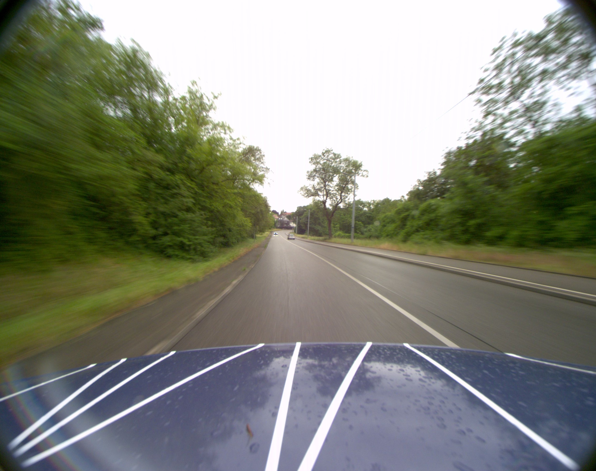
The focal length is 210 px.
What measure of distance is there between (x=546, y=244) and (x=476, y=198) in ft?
13.3

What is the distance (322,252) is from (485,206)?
35.4 ft

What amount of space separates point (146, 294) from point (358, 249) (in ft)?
55.6

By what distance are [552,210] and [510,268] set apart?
531cm

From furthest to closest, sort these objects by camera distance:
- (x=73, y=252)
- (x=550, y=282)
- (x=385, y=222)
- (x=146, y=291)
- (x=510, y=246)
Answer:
(x=385, y=222) → (x=510, y=246) → (x=73, y=252) → (x=550, y=282) → (x=146, y=291)

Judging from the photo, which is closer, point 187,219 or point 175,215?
point 187,219

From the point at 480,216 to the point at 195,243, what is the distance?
1670 cm

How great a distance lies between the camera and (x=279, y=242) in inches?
1437

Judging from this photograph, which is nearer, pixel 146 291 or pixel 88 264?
pixel 146 291

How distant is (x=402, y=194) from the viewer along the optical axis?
5684 cm

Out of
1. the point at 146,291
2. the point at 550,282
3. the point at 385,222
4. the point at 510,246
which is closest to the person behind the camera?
the point at 146,291

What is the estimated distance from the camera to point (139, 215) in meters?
9.68

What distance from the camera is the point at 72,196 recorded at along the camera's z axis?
7.20 m

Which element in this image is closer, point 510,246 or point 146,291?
point 146,291

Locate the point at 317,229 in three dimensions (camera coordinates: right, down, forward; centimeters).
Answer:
(546, -239, 6259)

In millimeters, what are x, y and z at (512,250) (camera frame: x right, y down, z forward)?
(11135, 645, 10912)

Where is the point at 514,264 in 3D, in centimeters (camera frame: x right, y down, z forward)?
(862, 105, 838)

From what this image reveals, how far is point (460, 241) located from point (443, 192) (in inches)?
397

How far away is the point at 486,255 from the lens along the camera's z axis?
10053mm

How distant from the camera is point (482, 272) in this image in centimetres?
758

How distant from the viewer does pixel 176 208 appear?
10106mm

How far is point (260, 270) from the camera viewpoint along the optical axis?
10.3m

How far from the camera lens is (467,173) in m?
12.9
